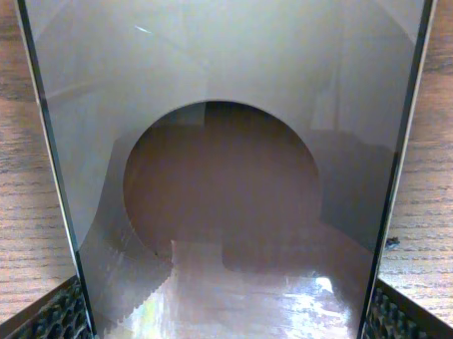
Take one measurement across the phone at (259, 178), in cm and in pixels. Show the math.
Real size ≈ 8.0 cm
Edges: (55, 178), (397, 178)
Size in pixels = 397 − 55 = 342 px
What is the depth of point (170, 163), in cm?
7.2
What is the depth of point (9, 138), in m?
0.078
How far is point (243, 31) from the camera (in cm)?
6.1
